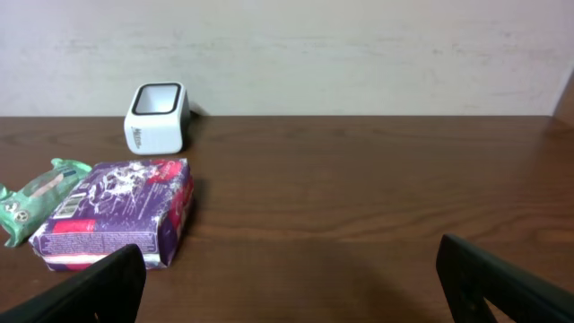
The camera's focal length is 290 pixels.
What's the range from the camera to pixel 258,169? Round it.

The camera is 0.44 m from pixel 258,169.

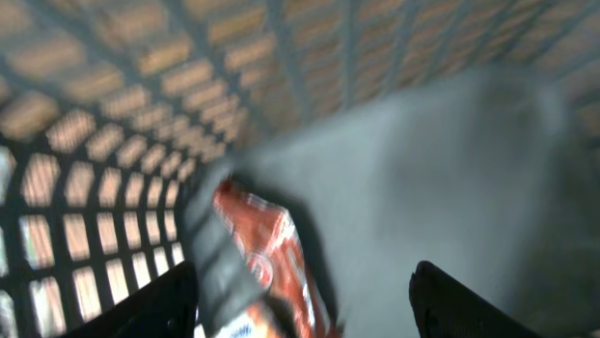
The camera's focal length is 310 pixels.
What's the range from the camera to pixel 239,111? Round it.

The camera is 0.22 m from pixel 239,111.

